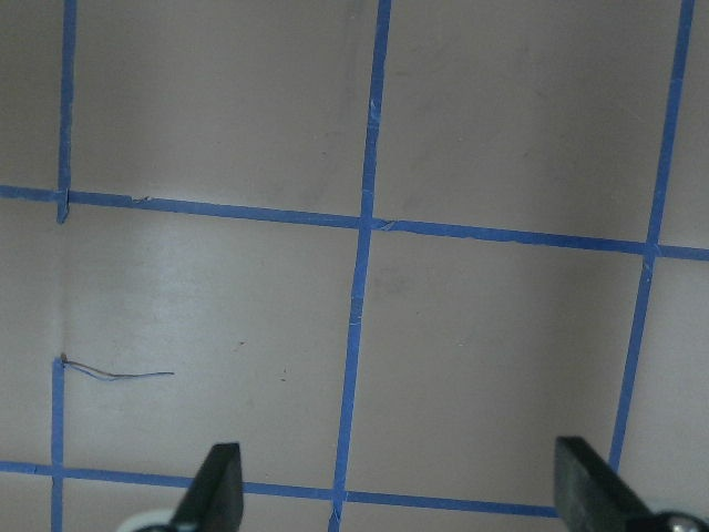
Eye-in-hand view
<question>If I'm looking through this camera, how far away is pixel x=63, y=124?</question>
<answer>41 centimetres</answer>
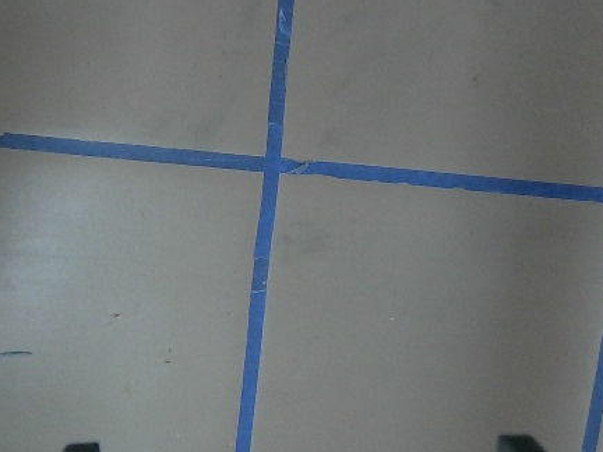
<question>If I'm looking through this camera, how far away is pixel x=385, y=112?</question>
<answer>42 centimetres</answer>
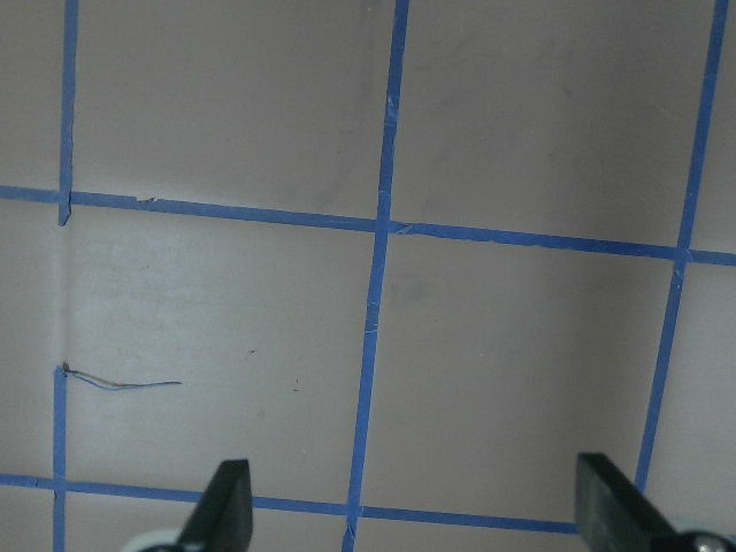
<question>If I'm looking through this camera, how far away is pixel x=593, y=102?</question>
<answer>41 centimetres</answer>
